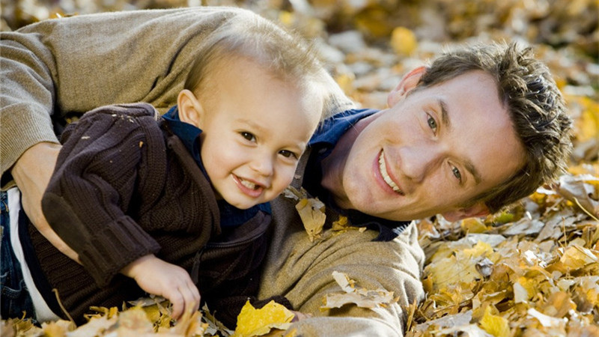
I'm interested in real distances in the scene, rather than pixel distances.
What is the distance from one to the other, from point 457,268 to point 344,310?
80 cm

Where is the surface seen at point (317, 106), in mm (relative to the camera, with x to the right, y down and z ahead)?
(66, -221, 2361)

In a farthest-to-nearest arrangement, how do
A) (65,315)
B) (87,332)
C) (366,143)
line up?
(366,143) → (65,315) → (87,332)

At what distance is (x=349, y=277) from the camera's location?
2703 mm

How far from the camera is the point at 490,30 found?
912cm

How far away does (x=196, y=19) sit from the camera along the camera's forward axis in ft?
10.2

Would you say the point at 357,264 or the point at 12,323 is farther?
the point at 357,264

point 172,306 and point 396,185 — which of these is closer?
point 172,306

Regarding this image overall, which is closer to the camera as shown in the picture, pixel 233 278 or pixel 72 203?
pixel 72 203

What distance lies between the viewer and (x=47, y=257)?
240cm

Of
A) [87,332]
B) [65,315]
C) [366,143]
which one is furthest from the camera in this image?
[366,143]

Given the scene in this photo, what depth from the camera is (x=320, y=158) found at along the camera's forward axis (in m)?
3.09

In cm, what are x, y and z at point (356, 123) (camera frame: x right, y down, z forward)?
(28, -22, 322)

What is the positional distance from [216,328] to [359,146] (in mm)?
1020

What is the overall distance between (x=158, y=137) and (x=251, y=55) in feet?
1.42

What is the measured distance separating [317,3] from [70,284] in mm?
7168

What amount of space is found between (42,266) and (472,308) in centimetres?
167

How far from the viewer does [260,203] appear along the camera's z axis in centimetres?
258

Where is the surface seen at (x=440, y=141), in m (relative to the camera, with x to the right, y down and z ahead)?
(0.61, -0.12, 2.86)

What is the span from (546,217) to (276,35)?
2126 mm

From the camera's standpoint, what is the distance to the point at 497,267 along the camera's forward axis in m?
2.84

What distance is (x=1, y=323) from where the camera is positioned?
2.07 metres

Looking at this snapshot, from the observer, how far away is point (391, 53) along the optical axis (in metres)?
8.51
